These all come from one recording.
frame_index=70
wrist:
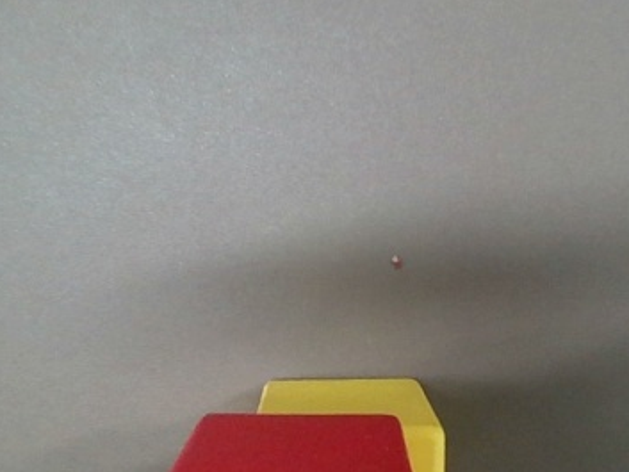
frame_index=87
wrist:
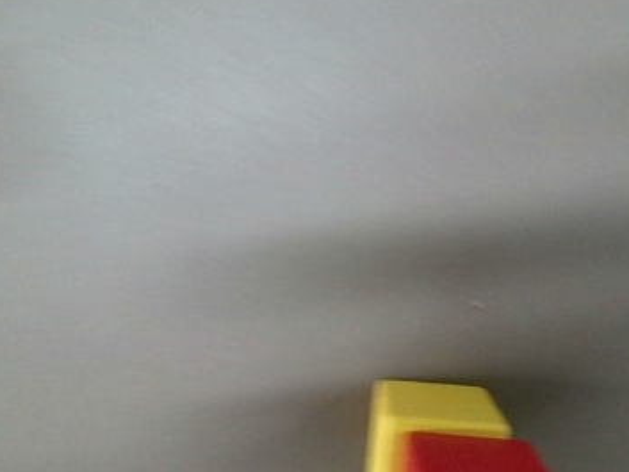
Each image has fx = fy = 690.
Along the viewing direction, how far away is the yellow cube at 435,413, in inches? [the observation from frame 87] 10.0 inches
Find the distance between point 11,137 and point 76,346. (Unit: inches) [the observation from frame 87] 3.6 inches
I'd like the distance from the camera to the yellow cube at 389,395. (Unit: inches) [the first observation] 8.0 inches
